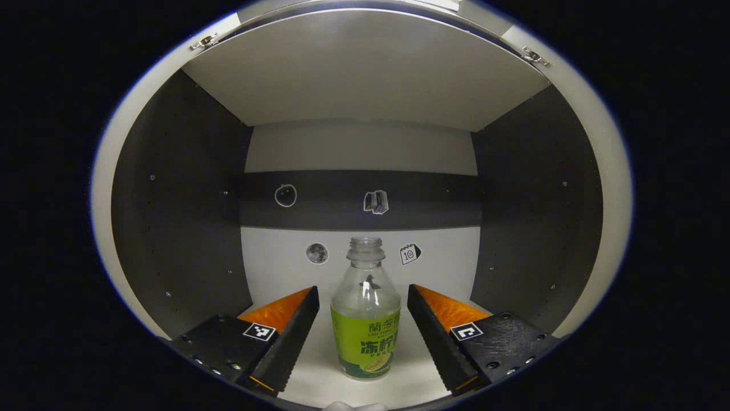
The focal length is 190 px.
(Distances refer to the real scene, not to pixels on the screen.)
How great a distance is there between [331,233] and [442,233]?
0.22m

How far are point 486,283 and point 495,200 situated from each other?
7.92 inches

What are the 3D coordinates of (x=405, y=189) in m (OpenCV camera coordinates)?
(0.068, -0.040, 0.338)

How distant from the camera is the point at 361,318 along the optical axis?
0.405 feet

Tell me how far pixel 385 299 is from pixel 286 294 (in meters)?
0.27

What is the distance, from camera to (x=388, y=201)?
33.4cm

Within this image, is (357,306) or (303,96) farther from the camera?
(303,96)

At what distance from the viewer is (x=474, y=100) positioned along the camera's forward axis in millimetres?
224

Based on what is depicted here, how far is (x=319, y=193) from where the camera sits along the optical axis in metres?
0.32

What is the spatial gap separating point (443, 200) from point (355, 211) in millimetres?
176

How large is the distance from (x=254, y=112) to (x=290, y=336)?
14.72 inches

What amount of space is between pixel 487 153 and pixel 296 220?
41.0 cm

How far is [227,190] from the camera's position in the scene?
257 millimetres

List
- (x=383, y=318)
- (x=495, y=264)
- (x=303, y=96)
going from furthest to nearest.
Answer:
(x=495, y=264) → (x=303, y=96) → (x=383, y=318)

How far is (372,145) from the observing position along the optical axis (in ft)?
1.09

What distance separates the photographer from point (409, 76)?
0.621 ft

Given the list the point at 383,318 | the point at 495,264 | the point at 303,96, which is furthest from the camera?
the point at 495,264

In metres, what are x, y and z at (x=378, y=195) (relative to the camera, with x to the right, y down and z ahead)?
(0.017, -0.027, 0.332)

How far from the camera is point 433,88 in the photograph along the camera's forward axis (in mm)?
214

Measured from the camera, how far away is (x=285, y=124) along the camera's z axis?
1.032 ft

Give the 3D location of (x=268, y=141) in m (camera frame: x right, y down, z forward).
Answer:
(-0.201, -0.153, 0.310)

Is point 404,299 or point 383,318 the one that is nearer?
point 383,318

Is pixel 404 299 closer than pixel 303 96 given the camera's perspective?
No
